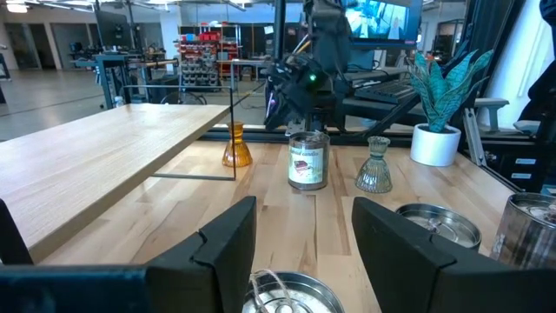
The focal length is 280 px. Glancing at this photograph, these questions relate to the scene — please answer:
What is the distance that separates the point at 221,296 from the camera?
0.209 ft

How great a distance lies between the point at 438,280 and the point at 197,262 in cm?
5.1

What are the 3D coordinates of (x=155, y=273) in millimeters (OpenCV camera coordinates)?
(-16, 15, 36)

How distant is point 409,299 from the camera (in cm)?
6.9

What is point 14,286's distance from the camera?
0.035 m

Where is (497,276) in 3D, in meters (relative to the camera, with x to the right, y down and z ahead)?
(0.035, 0.019, 0.045)

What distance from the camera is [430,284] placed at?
0.061m

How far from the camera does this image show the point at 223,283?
6.5 cm

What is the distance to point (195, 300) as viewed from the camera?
49 mm

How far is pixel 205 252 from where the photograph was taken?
0.063 metres

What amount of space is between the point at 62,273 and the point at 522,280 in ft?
0.207

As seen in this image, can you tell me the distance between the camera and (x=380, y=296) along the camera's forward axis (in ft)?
0.276

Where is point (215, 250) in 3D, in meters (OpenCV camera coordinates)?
(-0.015, 0.021, 0.064)

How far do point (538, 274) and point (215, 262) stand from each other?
5.4 cm

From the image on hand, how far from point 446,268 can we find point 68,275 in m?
0.066

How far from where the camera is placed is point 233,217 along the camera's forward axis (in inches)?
3.34
